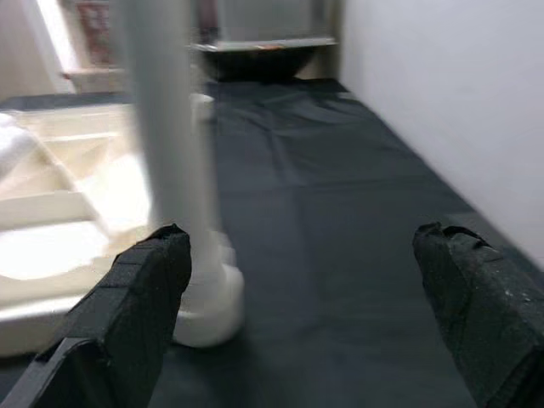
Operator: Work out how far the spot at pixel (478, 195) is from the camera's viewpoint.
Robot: 383 mm
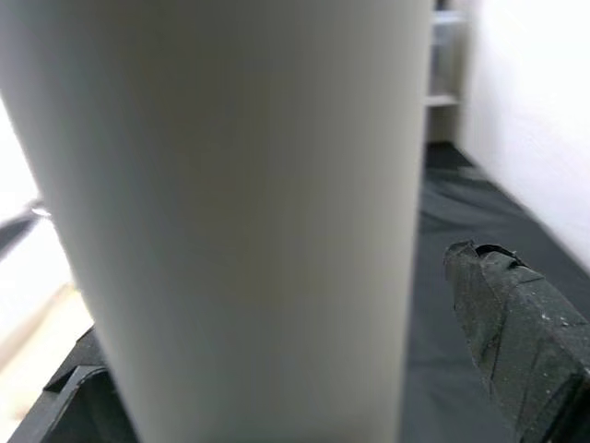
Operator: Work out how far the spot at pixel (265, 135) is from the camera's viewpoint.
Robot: 40 mm
